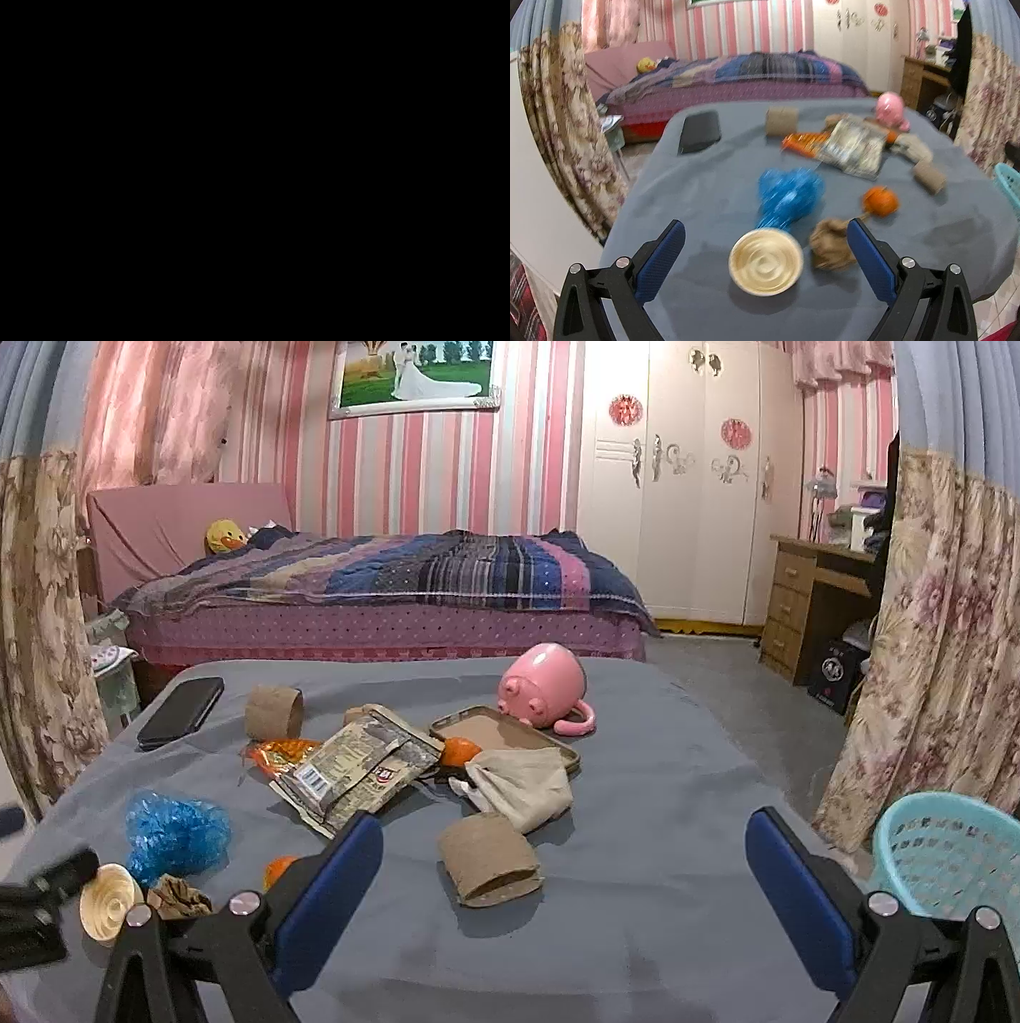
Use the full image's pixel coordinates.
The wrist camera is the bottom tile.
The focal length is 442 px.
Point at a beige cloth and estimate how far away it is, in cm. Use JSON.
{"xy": [521, 782], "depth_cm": 32.1}
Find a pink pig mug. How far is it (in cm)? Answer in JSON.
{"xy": [543, 688], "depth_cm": 42.8}
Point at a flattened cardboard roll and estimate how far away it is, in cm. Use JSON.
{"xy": [489, 860], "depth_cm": 24.3}
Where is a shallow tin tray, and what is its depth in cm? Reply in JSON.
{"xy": [503, 735], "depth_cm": 42.8}
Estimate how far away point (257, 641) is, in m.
1.24
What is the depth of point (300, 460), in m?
2.69
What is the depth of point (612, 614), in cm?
131.2
